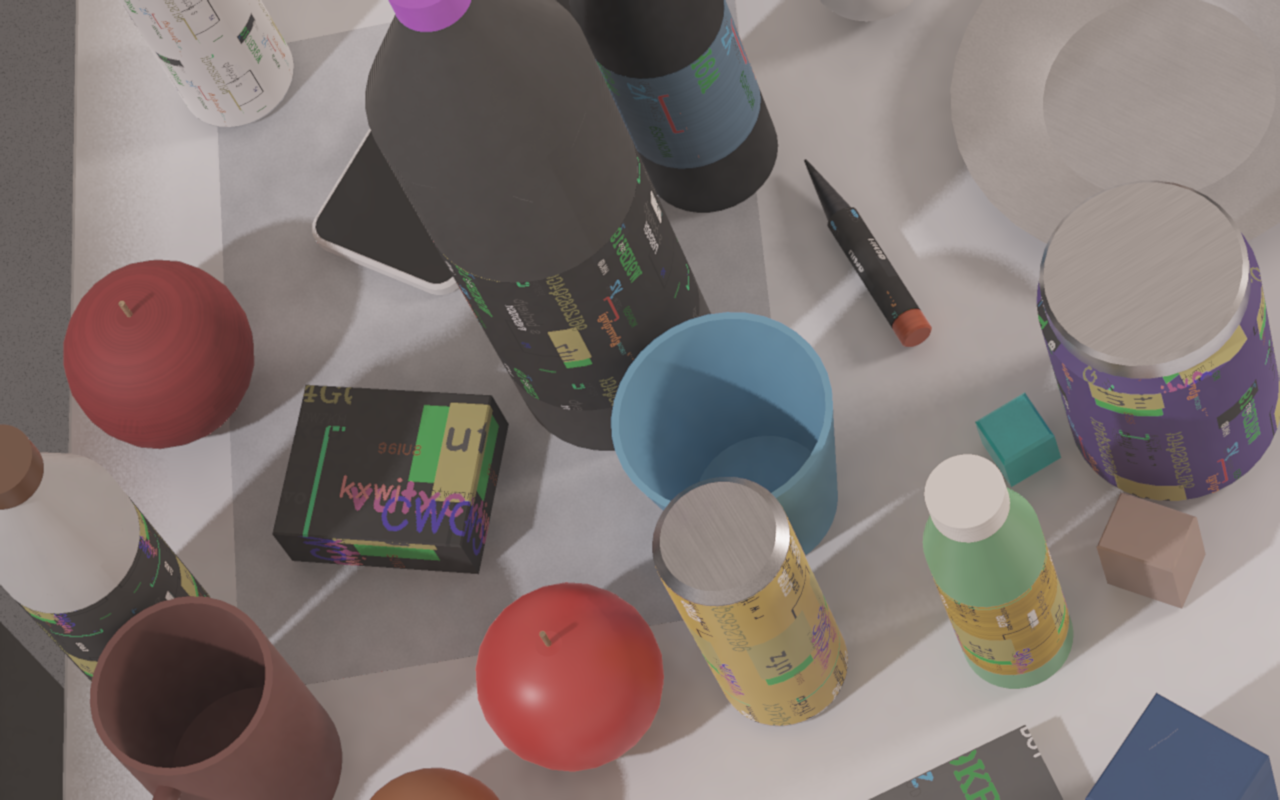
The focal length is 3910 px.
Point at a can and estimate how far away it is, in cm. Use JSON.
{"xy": [750, 600], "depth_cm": 146.4}
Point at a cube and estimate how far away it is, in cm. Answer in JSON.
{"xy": [1018, 439], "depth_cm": 158.3}
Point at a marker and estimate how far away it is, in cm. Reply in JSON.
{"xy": [871, 264], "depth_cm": 164.4}
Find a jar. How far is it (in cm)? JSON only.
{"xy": [1159, 340], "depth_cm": 147.6}
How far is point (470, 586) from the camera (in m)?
1.636
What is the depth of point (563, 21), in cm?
145.7
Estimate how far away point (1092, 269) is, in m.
1.495
